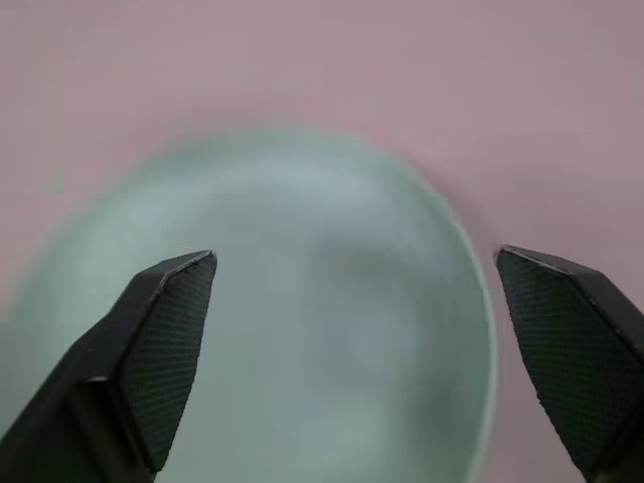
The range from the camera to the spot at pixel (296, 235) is seven inches.
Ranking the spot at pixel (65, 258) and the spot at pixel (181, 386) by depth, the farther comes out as the spot at pixel (65, 258).
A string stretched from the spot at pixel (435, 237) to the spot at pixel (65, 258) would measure seven inches.
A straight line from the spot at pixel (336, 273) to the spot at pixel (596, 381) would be five inches long.
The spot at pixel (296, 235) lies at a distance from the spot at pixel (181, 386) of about five inches.
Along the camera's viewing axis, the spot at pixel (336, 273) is seven inches out.
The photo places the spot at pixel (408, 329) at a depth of six inches.
